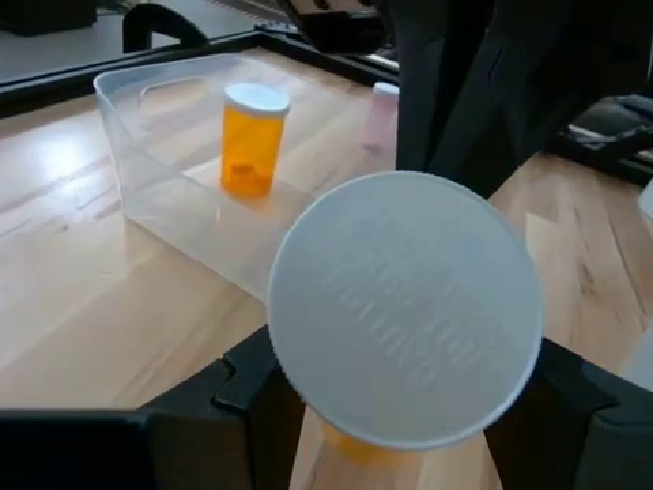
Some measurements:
(1) nearer the camera? the spot at (524, 463) or the spot at (276, 217)
Solution: spot at (524, 463)
(2) If you stretched a string from the spot at (238, 240) straight to the spot at (253, 153), how long would it be (cm)? Roughly is fine.
Solution: 9
(3) Tell me the distance from the camera to the spot at (238, 240). [cm] Roughly is fine.
Solution: 24
(4) Estimate how far from the lens the spot at (207, 385) is. [cm] Roughly is fine.
Solution: 7
(5) Which lies at the greater depth: the spot at (615, 211) or the spot at (253, 153)?
Solution: spot at (615, 211)
